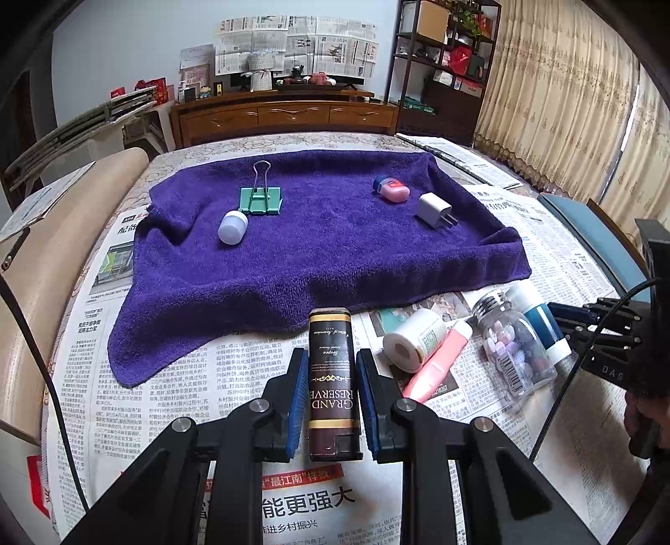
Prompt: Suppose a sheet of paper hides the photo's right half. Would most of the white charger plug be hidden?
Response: yes

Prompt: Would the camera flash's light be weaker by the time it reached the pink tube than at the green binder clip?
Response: no

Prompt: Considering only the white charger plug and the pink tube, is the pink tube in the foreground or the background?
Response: the foreground

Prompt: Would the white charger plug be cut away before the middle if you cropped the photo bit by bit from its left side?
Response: no

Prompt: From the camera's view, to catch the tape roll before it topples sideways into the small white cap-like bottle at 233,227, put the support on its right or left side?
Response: left

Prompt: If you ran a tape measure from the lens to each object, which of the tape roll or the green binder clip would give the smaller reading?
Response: the tape roll

